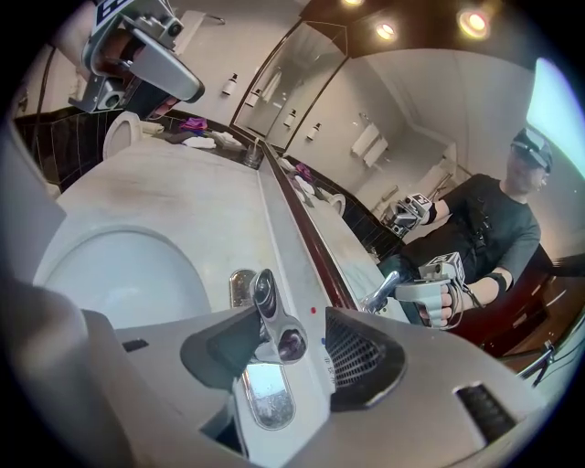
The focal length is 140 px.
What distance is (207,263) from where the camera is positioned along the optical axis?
9.14 inches

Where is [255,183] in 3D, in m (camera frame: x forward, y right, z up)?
(0.591, -0.173, 0.241)

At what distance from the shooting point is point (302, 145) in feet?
3.84

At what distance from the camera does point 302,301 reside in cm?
24.3

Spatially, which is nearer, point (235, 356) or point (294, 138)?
point (235, 356)

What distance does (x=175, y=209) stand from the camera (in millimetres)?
262

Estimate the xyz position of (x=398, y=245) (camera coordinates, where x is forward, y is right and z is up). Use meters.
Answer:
(1.818, 1.625, -0.143)

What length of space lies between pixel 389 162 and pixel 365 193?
507 millimetres

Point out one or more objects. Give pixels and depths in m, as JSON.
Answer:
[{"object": "faucet lever", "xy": [271, 314], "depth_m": 0.105}]

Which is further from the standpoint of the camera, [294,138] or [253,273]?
[294,138]

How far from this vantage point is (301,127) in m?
1.04

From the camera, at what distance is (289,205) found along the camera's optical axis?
13.41 inches

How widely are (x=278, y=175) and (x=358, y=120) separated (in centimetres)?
128.3

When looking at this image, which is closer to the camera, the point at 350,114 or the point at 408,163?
the point at 350,114

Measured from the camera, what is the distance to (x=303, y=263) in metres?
0.26

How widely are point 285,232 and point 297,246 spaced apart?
65 mm

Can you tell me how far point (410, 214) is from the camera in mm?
348

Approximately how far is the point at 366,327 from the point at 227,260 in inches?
10.42
